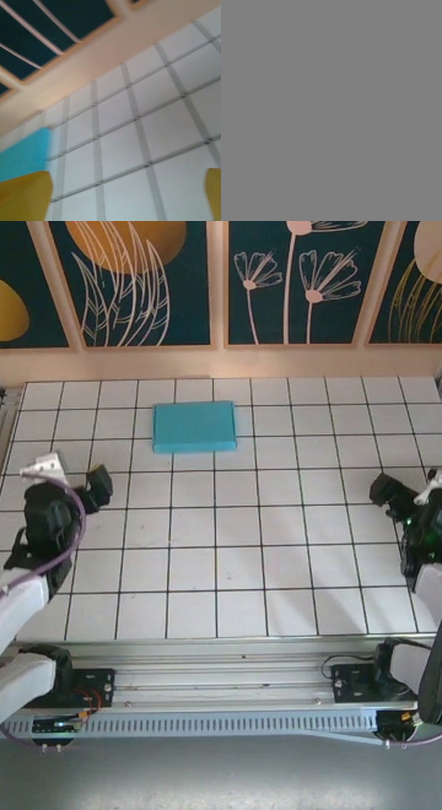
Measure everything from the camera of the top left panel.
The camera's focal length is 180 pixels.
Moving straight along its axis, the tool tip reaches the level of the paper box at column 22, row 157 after 28.6 cm.
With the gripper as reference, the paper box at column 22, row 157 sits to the left.
